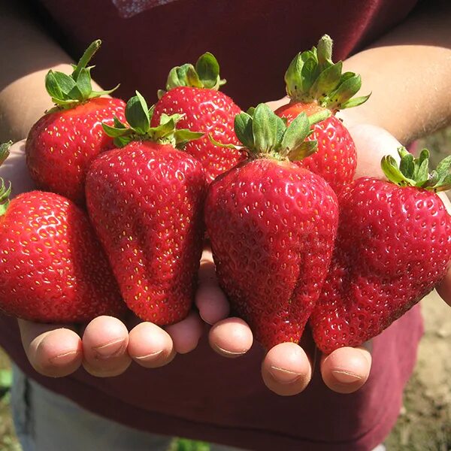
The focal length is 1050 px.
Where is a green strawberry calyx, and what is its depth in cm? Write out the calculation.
Pixel: (274, 134)
Endpoints: (210, 137), (310, 134)
Size in the image = sqrt((310 - 210)^2 + (137 - 134)^2) = 100 px
Physical size ≈ 3.4 cm
Distance = focal length * physical size / size in the image = 1050 * 3.4 / 100 = 35.7 cm
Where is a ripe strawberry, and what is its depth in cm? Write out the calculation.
Pixel: (270, 228)
Endpoints: (264, 104), (275, 343)
Size in the image = sqrt((275 - 264)^2 + (343 - 104)^2) = 239 px
Physical size ≈ 8.0 cm
Distance = focal length * physical size / size in the image = 1050 * 8.0 / 239 = 35.1 cm
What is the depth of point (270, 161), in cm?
35.0
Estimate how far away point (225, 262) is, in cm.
35.9
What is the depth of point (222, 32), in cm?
45.7
